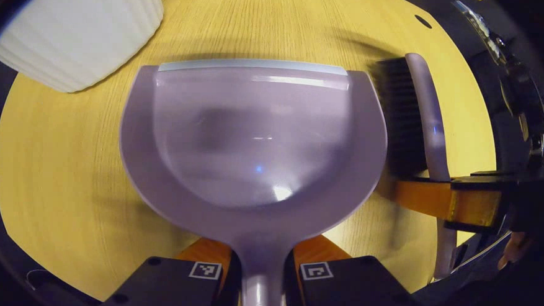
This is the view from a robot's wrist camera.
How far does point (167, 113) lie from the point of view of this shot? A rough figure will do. roughly 0.13 m
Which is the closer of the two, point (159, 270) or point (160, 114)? point (159, 270)
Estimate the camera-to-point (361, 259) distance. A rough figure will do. roughly 0.08 m
